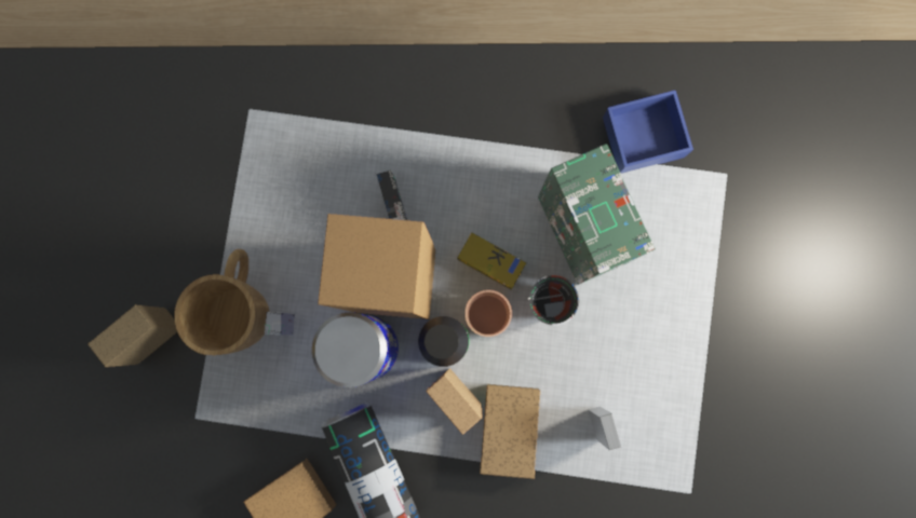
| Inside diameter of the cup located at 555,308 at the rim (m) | 0.046 |
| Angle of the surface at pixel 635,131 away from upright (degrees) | 90 |
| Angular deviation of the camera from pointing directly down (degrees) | 6 |
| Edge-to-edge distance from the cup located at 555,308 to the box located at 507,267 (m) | 0.020 |
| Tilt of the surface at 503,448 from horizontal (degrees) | 0 |
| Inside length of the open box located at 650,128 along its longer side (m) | 0.065 |
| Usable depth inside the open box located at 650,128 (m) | 0.031 |
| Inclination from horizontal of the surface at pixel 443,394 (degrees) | 0 |
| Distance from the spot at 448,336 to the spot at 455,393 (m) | 0.053 |
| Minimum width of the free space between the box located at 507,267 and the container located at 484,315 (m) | 0.013 |
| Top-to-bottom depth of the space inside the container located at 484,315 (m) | 0.052 |
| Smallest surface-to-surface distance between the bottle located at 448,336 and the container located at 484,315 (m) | 0.004 |
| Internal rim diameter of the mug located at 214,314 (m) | 0.068 |
